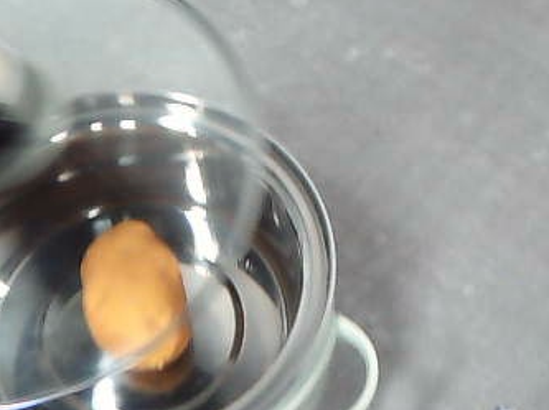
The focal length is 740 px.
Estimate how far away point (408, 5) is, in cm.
67.7
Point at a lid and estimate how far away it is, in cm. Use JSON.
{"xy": [68, 275], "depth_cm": 48.9}
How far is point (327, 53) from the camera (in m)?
0.651
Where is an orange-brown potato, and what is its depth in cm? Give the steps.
Position in the image: (134, 297)
Opposite edges: (123, 222), (143, 369)
Apparent size = sqrt((143 - 123)**2 + (369 - 222)**2) = 148 px
Actual size ~ 9.0 cm
Distance = focal length * actual size / apparent size = 740 * 9.0 / 148 = 45.0 cm
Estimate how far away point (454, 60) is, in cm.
64.7
